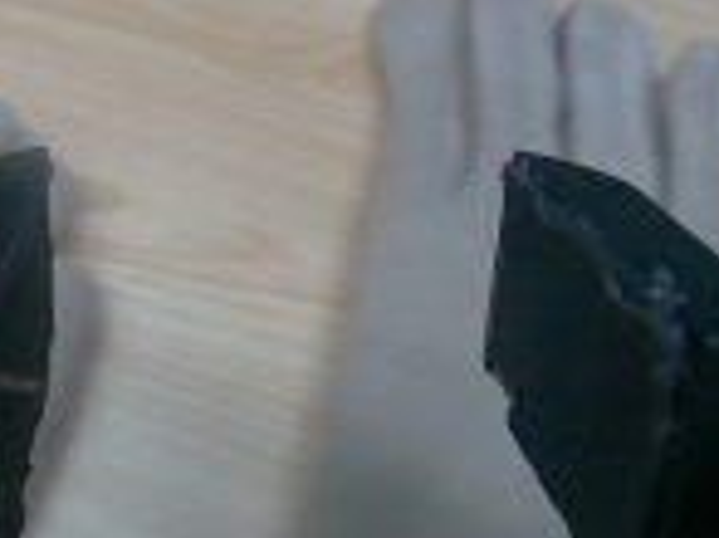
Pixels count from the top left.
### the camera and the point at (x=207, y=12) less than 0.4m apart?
yes

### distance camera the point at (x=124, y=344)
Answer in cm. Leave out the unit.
21.1

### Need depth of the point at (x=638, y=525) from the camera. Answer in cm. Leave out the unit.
8.3

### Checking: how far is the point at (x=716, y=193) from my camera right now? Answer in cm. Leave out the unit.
24.8

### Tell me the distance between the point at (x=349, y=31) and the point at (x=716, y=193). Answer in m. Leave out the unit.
0.095

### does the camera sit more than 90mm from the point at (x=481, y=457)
yes

